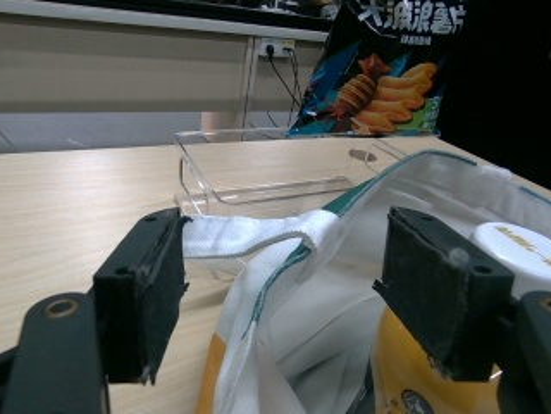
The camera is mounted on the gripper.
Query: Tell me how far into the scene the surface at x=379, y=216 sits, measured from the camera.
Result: 277 millimetres
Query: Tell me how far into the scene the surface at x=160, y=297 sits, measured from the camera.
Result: 78 millimetres
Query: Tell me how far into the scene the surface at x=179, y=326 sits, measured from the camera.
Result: 281 millimetres
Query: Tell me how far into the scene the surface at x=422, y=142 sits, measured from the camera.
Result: 763 millimetres
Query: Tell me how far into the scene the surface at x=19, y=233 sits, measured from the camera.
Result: 335 millimetres
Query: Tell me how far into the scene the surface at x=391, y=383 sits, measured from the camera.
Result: 137 millimetres
